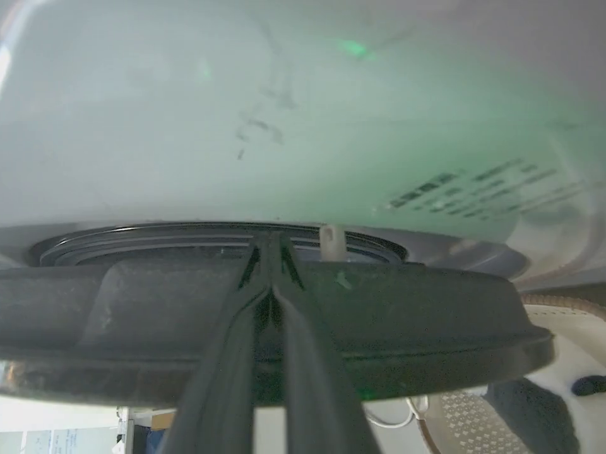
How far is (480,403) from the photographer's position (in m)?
0.479

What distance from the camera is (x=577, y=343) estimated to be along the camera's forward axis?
39.1 cm

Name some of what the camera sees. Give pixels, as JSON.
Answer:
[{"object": "washing machine door", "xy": [50, 315]}]

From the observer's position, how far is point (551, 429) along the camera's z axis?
36.7 cm

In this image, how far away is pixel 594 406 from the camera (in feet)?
1.175

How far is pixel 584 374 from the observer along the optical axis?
371 mm

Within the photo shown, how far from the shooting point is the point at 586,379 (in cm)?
36.7

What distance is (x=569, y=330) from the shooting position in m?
0.390

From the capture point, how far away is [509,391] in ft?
1.320
